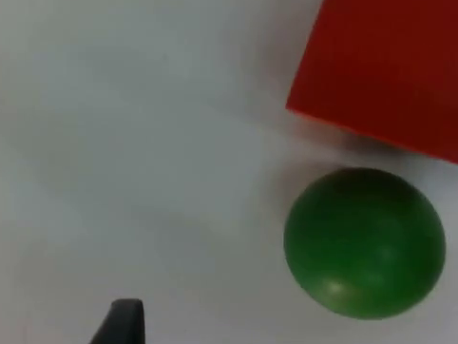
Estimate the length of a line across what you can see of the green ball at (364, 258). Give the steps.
Real span: about 4.3 cm
Edge pixels: (364, 168), (364, 319)
Span in the image = 319 - 168 = 151 px
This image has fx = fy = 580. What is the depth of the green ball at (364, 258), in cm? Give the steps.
Depth = focal length * real span / span in the image = 580 * 4.3 / 151 = 16.5 cm
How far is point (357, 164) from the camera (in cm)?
19.7
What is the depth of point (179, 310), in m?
0.218
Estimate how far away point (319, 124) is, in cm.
20.0
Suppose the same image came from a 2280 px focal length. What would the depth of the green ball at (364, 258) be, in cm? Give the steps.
Depth = focal length * real span / span in the image = 2280 * 4.3 / 151 = 64.9 cm
